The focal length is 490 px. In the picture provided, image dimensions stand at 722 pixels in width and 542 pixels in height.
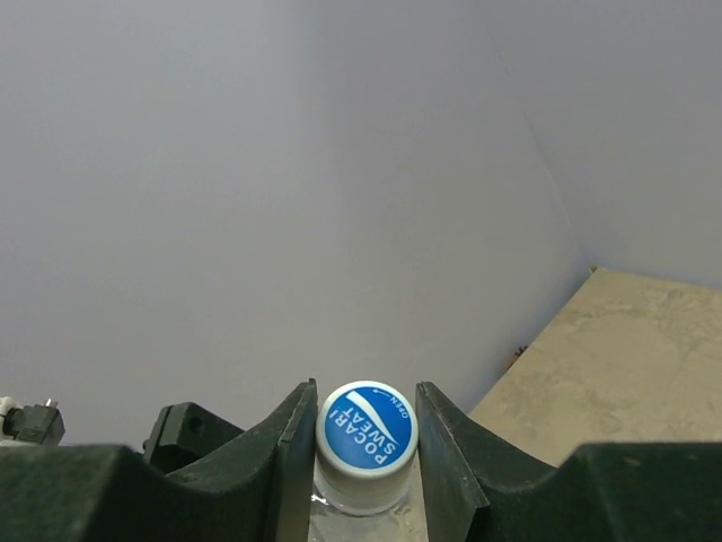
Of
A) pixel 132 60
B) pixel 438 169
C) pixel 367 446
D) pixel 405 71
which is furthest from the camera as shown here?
pixel 438 169

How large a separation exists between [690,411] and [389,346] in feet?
1.276

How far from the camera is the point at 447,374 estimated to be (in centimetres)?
76.9

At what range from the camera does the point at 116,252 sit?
0.538 meters

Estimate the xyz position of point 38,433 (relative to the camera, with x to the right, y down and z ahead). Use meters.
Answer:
(-0.121, 0.061, 0.184)

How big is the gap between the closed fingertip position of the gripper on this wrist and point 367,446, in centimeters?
2.1

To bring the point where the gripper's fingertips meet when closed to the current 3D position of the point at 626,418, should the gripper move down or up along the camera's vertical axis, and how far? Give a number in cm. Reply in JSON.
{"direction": "down", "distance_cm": 15.2}

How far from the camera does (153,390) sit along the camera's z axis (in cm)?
57.8

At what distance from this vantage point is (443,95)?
2.251 ft

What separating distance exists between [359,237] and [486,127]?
0.262 metres

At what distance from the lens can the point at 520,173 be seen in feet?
2.525

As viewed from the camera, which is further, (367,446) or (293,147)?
(293,147)

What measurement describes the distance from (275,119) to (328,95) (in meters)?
0.076

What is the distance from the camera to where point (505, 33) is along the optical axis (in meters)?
0.684

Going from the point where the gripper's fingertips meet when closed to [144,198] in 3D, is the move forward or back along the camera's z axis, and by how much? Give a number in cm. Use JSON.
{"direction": "forward", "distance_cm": 39.6}

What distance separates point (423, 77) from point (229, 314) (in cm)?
40.6

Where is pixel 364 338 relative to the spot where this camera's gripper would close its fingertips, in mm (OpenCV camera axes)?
(4, 57, 547)

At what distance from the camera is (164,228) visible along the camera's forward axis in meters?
0.555

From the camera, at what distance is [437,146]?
694mm

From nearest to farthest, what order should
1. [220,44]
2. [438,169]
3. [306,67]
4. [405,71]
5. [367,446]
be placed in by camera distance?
[367,446] → [220,44] → [306,67] → [405,71] → [438,169]

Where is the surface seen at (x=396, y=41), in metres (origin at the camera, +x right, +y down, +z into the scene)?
(0.047, -0.301, 0.641)

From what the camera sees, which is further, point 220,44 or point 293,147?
point 293,147

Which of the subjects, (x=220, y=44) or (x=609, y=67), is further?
(x=609, y=67)

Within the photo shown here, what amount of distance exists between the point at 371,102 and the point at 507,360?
0.475m

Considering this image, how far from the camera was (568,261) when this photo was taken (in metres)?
0.848

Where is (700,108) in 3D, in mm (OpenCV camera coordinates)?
(389, -186, 548)

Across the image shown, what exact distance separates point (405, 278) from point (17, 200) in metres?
0.466
